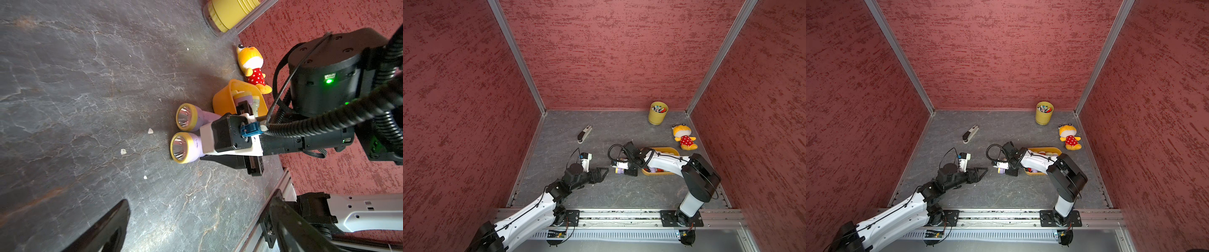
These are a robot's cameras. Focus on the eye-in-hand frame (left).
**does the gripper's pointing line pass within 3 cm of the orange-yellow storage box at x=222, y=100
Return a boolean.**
False

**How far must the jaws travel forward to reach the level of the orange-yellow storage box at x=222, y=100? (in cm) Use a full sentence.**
Depth-wise, along the approach, the orange-yellow storage box at x=222, y=100 lies in front of the fingers by 25.7 cm.

